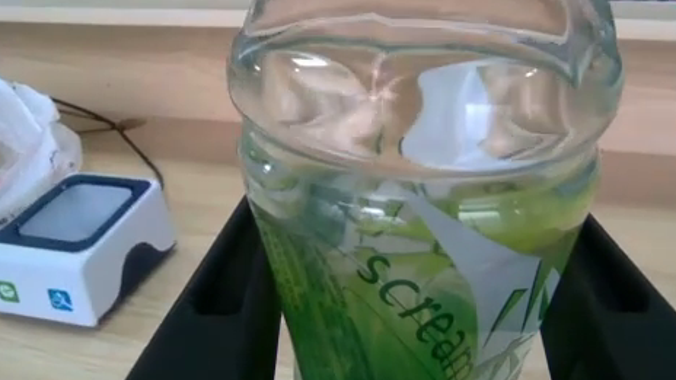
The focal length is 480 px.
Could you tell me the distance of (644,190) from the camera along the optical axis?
49.5 centimetres

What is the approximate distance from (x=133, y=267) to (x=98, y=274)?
0.039 m

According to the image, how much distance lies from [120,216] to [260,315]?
33.9 centimetres

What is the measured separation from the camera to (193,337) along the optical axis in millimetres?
77

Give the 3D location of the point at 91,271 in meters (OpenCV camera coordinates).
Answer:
(-0.176, 0.058, 0.354)

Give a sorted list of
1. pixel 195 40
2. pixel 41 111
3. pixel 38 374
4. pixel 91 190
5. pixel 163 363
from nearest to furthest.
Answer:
1. pixel 163 363
2. pixel 38 374
3. pixel 91 190
4. pixel 41 111
5. pixel 195 40

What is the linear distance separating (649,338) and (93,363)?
0.362m

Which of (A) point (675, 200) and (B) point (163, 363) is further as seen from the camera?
(A) point (675, 200)

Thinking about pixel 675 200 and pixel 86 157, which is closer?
pixel 675 200

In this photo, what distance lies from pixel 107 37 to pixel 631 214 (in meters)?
0.736

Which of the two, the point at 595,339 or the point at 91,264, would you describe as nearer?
the point at 595,339

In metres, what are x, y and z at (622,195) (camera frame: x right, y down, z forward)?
(0.301, 0.006, 0.485)

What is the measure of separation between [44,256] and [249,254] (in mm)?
326

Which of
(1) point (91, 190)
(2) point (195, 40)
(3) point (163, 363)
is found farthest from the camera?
(2) point (195, 40)

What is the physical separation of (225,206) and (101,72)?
1.331 ft

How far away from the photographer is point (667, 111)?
0.535 m

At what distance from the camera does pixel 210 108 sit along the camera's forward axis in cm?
73.9

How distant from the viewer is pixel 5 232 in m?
0.384

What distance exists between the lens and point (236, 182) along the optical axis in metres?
0.565

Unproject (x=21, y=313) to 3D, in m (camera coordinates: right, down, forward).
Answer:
(-0.239, 0.094, 0.378)

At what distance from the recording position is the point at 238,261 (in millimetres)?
95

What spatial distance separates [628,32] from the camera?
0.434m

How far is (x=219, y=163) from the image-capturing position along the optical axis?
0.611m
